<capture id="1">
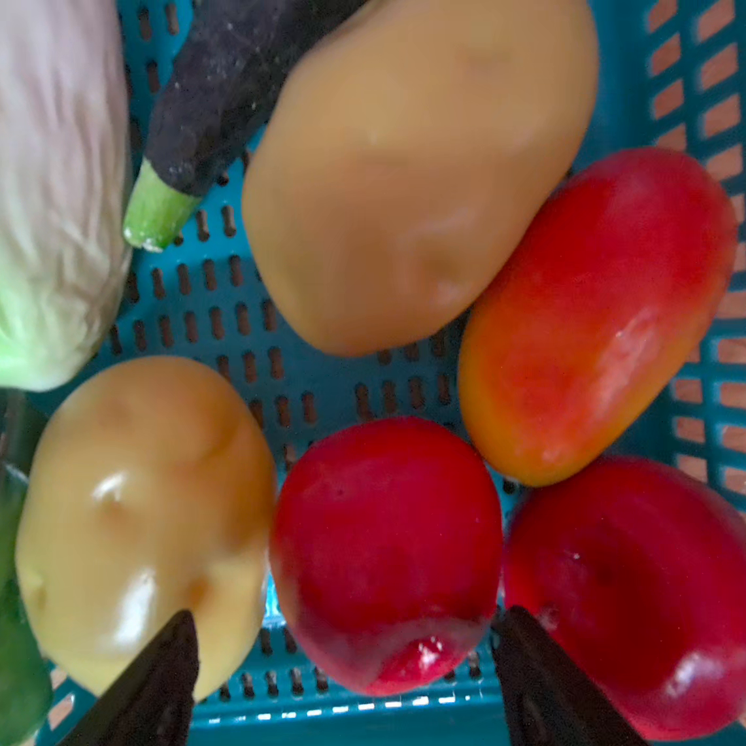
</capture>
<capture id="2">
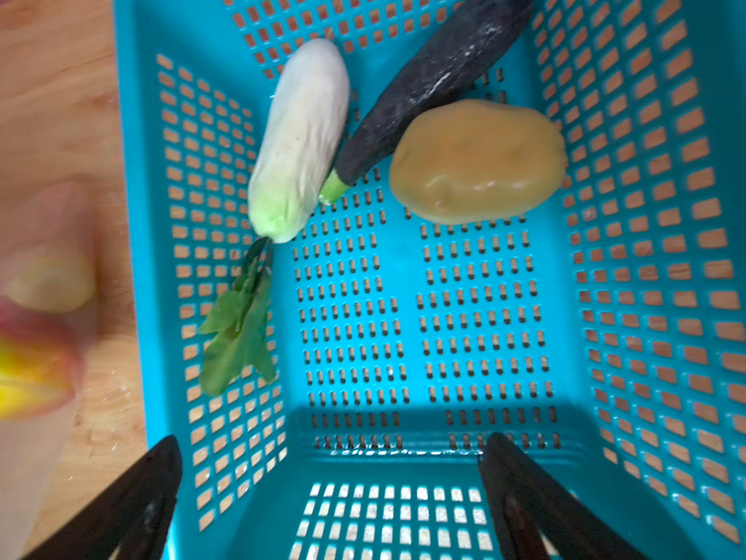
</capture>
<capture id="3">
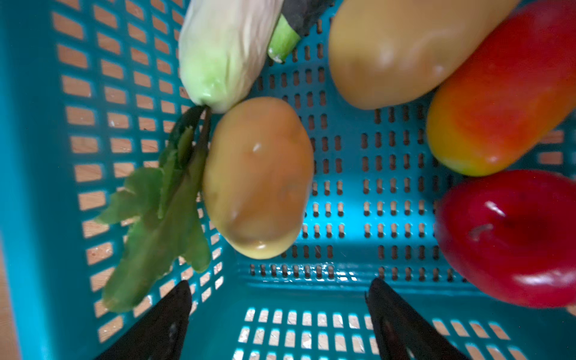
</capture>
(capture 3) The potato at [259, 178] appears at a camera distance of 105 millimetres.
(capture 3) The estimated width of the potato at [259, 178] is 61 millimetres.
